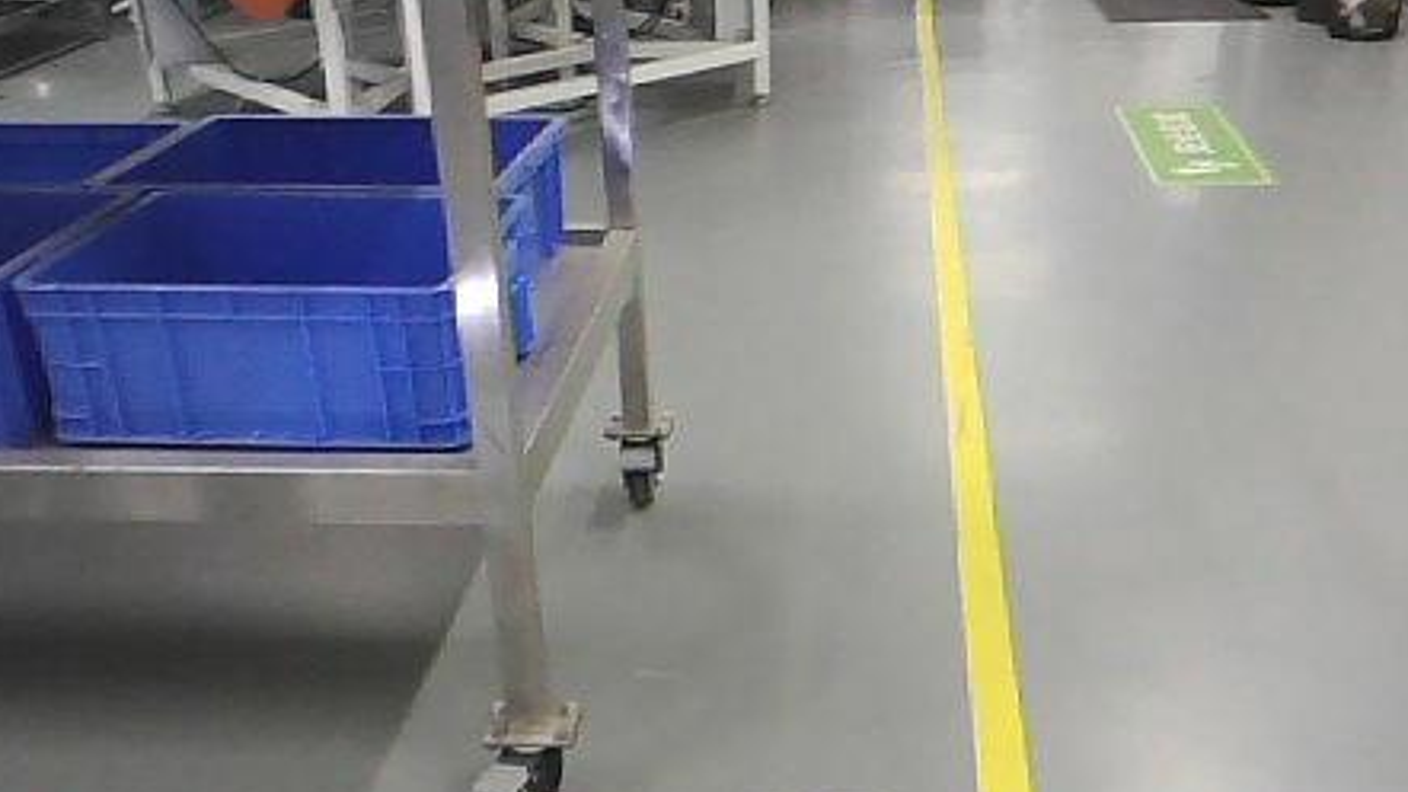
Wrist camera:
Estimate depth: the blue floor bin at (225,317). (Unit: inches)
57.3 inches
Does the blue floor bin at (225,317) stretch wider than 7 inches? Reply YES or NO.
YES
